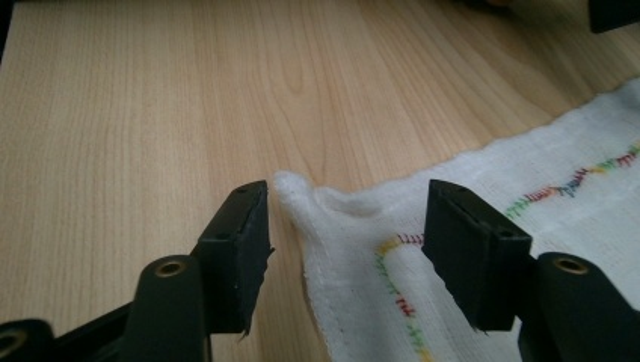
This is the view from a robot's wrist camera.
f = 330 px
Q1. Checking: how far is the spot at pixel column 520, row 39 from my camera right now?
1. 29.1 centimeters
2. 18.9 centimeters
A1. 2. 18.9 centimeters

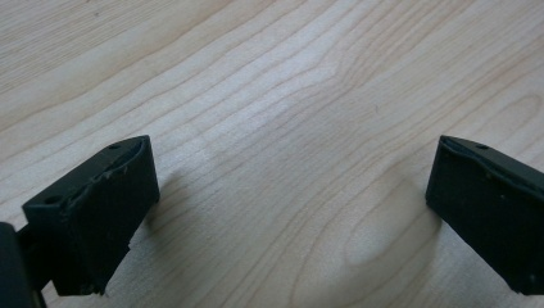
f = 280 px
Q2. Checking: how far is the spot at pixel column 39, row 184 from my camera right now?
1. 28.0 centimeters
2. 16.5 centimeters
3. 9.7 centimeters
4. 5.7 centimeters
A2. 3. 9.7 centimeters

